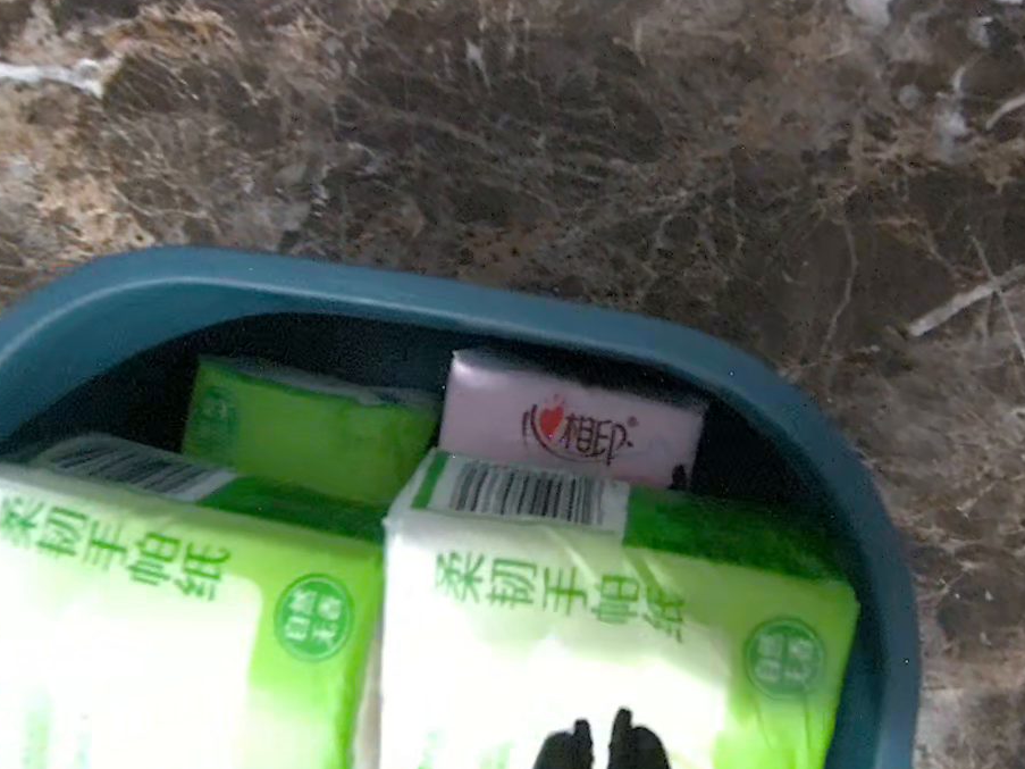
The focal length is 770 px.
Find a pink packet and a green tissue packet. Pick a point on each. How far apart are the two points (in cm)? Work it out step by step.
Pink packet: at (521, 414), depth ≈ 14.8 cm
Green tissue packet: at (339, 437), depth ≈ 15.1 cm
Offset in the image plane ≈ 3.6 cm
Depth offset = 15.1 - 14.8 = 0.3 cm
Distance = √(offset in the image plane² + depth offset²) = √(3.6² + 0.3²) = 3.6 cm
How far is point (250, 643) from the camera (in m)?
0.120
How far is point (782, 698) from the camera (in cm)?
11.7
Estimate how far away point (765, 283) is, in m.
0.181
